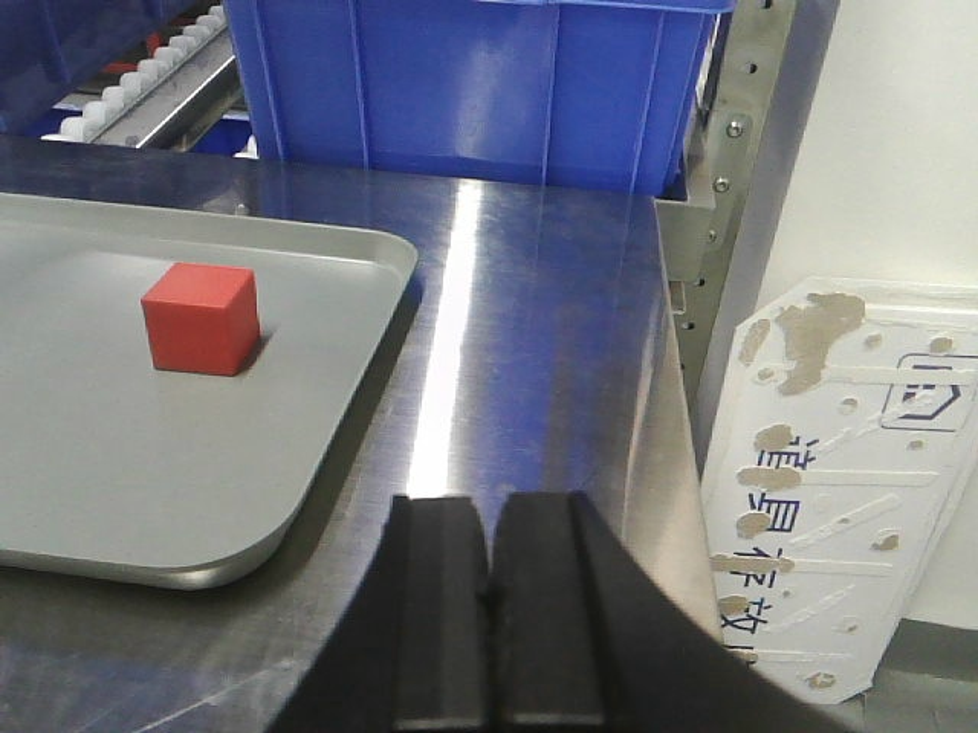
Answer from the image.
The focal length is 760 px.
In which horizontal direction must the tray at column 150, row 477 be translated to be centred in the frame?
right

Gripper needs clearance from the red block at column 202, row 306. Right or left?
right

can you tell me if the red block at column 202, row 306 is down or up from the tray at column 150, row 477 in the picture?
up

